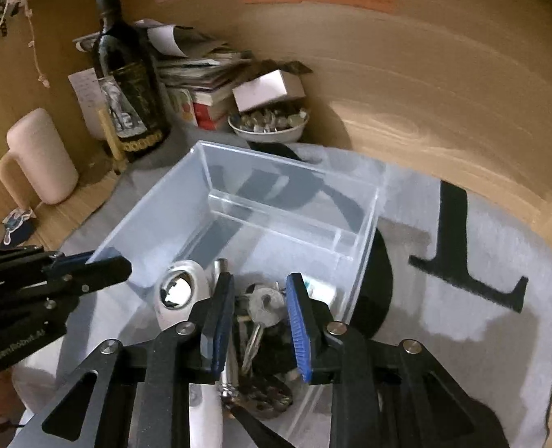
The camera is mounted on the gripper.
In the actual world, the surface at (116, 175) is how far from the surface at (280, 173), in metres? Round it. 0.29
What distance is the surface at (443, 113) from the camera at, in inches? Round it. 10
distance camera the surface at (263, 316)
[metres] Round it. 0.16
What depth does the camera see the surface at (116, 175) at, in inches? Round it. 13
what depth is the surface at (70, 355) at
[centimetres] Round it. 14
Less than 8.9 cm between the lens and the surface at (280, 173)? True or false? false
